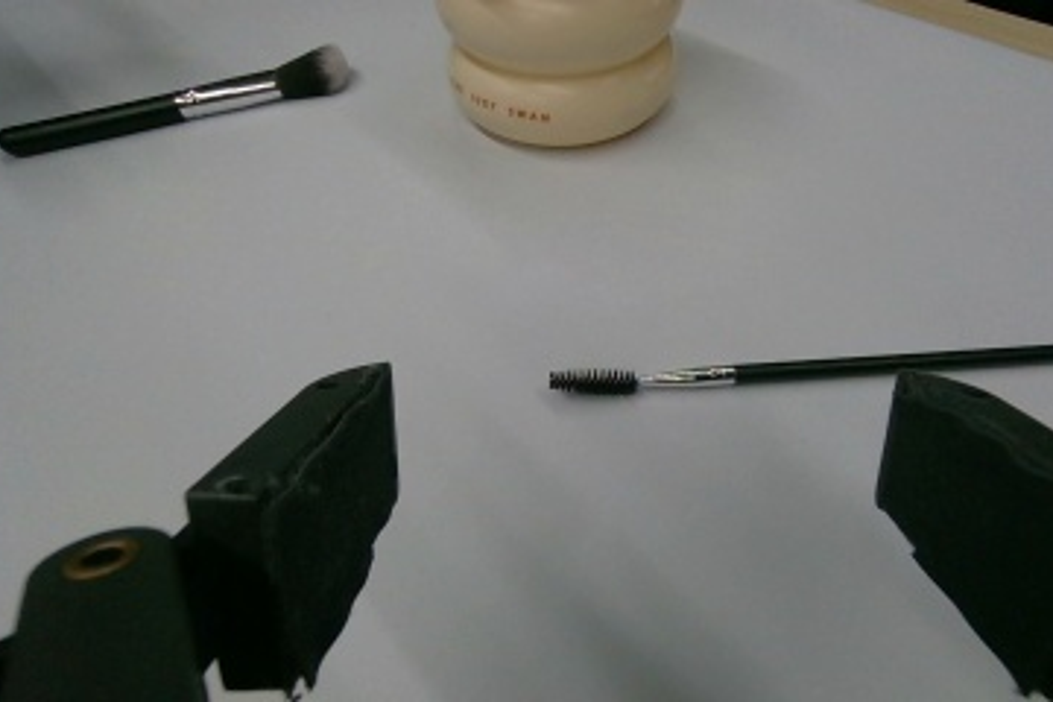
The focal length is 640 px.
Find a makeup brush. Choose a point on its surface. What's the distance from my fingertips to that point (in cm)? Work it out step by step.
Where the fingertips would meet: pixel (625, 388), depth ≈ 11.2 cm
Makeup brush: pixel (311, 77), depth ≈ 30.8 cm
Ahead = object depth - fingertip depth = 30.8 - 11.2 = 19.6 cm
Right of the fingertips ≈ -13.7 cm
Down from the fingertips ≈ -14.0 cm
Total distance = √(ahead² + right² + down²) = √(19.6² + (-13.7)² + (-14.0)²) = 27.7 cm
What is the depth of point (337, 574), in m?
0.075
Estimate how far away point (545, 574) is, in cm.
16.3
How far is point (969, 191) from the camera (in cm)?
25.0
